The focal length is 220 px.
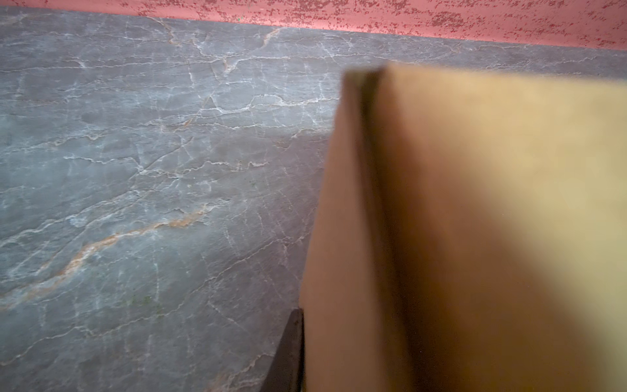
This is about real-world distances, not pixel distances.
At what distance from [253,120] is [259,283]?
0.14 meters

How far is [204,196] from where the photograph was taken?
0.545 ft

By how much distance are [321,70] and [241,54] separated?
0.303 feet

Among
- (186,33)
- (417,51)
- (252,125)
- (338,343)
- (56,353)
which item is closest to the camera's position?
(338,343)

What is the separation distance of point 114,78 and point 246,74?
12.4 centimetres

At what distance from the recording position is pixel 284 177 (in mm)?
182

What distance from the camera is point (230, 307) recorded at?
0.441 ft

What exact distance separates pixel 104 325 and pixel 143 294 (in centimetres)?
2.2

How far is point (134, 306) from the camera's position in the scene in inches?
5.09

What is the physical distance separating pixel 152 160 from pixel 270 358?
0.16 m

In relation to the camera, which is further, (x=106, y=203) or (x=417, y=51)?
(x=417, y=51)

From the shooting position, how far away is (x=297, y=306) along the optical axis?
0.457 ft

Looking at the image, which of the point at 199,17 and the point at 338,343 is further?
the point at 199,17

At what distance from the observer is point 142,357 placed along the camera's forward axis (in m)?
0.12

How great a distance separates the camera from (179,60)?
0.770ft

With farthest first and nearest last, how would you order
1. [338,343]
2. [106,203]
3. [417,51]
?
[417,51] → [106,203] → [338,343]

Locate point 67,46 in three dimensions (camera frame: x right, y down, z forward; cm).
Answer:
(-25.0, -14.2, 22.6)

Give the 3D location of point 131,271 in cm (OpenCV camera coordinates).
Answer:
(-11.2, 4.5, 13.8)

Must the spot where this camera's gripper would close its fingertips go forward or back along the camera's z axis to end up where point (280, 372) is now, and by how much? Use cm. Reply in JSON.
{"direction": "back", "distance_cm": 3.1}

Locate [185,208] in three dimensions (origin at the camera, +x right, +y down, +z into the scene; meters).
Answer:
(-0.091, 0.009, 0.160)

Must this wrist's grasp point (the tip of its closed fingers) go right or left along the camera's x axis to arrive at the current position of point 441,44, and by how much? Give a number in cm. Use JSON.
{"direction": "right", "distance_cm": 18.2}

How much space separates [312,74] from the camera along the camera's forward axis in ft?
0.81

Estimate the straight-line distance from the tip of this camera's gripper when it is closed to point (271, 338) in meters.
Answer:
0.05

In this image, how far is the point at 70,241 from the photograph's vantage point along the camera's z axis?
142mm

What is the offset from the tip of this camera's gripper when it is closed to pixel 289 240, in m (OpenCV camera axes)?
(-0.015, -0.020, 0.064)

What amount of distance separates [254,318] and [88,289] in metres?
0.10
